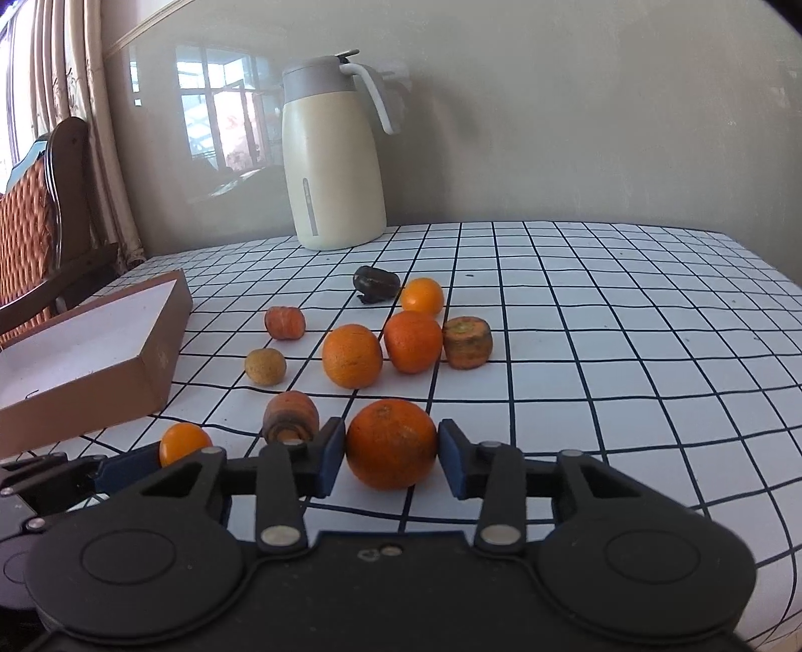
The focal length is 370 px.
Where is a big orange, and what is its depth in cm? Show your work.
Location: (391, 440)
Endpoints: (391, 398), (391, 489)
Span in pixels = 489 - 398 = 91 px
Physical span ≈ 3.4 cm
Distance = focal length * physical span / span in pixels = 370 * 3.4 / 91 = 13.8 cm
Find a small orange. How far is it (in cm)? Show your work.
Location: (421, 295)
Endpoints: (402, 291), (444, 299)
Span in pixels = sqrt((444 - 402)^2 + (299 - 291)^2) = 43 px
Physical span ≈ 3.4 cm
Distance = focal length * physical span / span in pixels = 370 * 3.4 / 43 = 29.3 cm
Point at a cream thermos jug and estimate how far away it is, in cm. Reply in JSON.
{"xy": [330, 148], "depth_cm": 43.0}
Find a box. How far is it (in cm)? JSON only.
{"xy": [115, 381], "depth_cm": 21.0}
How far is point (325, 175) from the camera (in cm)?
44.4
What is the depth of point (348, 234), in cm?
48.6
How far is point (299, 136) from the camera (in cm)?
42.6
